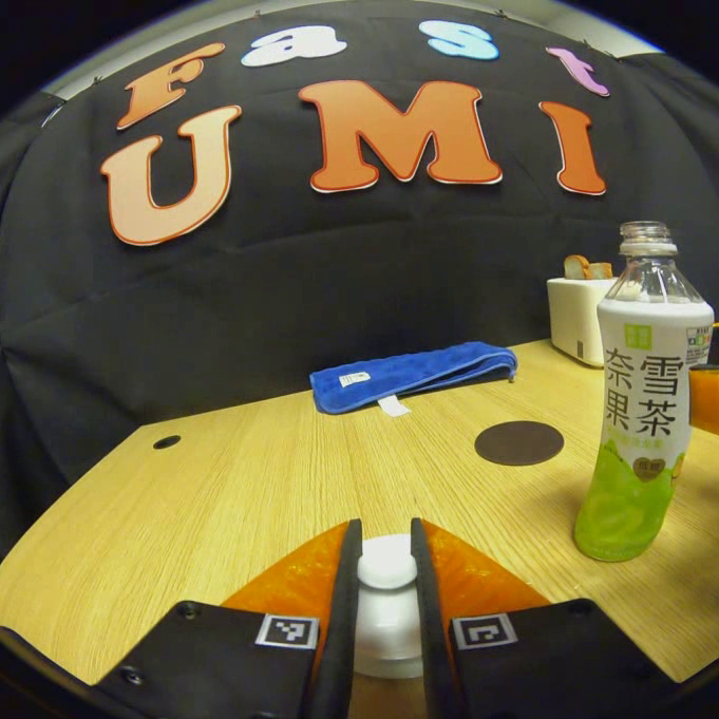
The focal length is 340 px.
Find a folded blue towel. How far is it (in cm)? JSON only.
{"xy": [410, 373], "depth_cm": 59.0}
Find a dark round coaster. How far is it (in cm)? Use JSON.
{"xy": [518, 442], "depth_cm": 34.2}
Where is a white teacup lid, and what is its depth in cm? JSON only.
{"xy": [386, 623], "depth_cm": 8.2}
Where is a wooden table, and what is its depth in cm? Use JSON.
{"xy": [232, 496], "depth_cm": 33.2}
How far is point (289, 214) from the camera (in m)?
0.528
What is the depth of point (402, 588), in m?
0.099
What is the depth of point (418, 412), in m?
0.489
